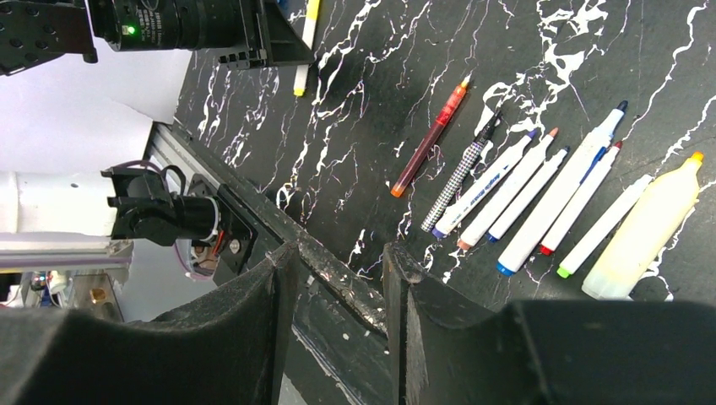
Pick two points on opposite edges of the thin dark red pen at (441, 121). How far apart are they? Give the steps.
True size ≈ 12.1 cm
Opposite edges: (394, 196), (470, 76)
Size in the image = √((470 − 394)² + (196 − 76)²) = 142 px
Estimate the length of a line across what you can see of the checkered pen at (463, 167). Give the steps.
True size ≈ 11.4 cm
Opposite edges: (423, 229), (500, 111)
Size in the image = √((500 − 423)² + (229 − 111)²) = 141 px
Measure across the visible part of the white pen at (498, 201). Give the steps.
True size ≈ 11.1 cm
Opposite edges: (461, 247), (557, 130)
Size in the image = √((557 − 461)² + (247 − 130)²) = 151 px
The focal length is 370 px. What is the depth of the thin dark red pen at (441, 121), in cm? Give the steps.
Depth = focal length × true size / size in the image = 370 × 12.1 / 142 = 31.5 cm
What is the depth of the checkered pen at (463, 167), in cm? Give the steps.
Depth = focal length × true size / size in the image = 370 × 11.4 / 141 = 29.9 cm
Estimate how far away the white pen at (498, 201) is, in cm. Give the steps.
Depth = focal length × true size / size in the image = 370 × 11.1 / 151 = 27.2 cm
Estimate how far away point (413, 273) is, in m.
0.104
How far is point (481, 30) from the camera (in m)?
0.307
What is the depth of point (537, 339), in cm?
3.2
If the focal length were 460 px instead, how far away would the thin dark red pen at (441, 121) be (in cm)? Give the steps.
Depth = focal length × true size / size in the image = 460 × 12.1 / 142 = 39.2 cm
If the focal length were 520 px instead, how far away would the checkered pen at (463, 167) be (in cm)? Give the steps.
Depth = focal length × true size / size in the image = 520 × 11.4 / 141 = 42.0 cm
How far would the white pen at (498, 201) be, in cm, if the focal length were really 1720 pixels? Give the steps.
Depth = focal length × true size / size in the image = 1720 × 11.1 / 151 = 126.4 cm
